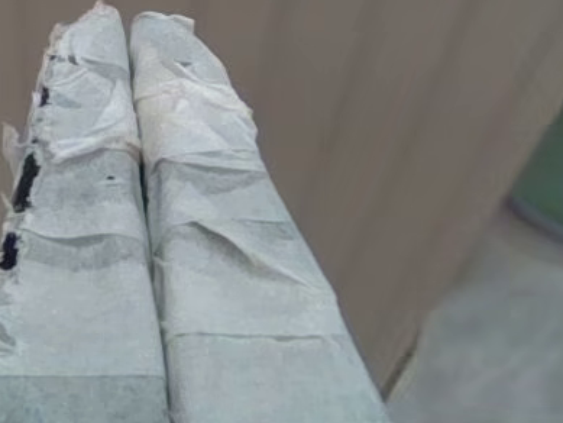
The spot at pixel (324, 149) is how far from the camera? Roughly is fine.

I'd say 57 cm.

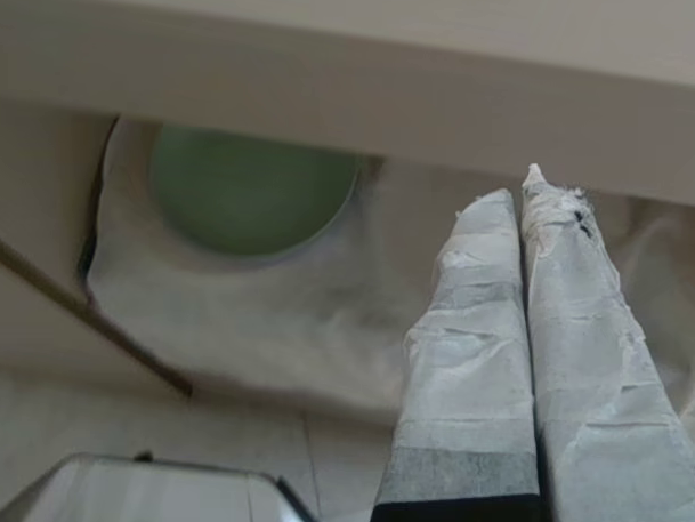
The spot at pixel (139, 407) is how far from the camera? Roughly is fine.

I'd say 115 cm.

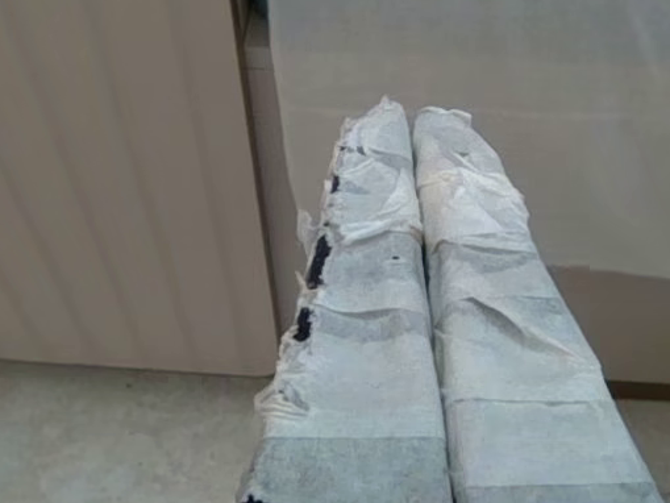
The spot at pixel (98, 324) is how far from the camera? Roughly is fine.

I'd say 71 cm.

